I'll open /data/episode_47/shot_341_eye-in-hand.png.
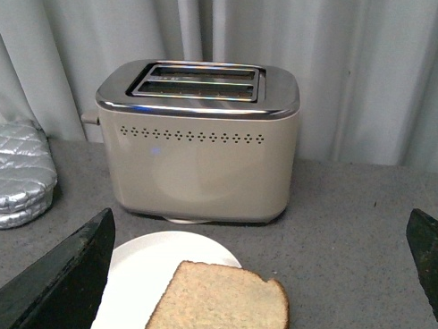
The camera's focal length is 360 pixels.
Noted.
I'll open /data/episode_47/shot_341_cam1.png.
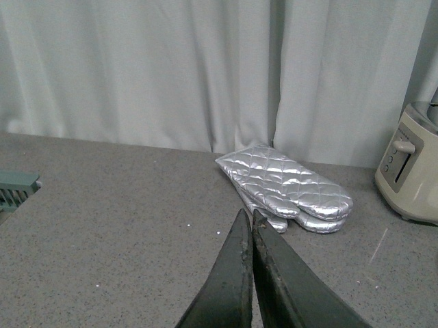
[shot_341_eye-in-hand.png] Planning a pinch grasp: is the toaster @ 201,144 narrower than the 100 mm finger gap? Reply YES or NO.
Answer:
NO
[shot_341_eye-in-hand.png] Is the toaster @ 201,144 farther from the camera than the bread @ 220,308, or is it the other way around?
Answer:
That's the toaster.
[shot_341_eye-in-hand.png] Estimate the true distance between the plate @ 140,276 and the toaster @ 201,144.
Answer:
Just about 173 mm.
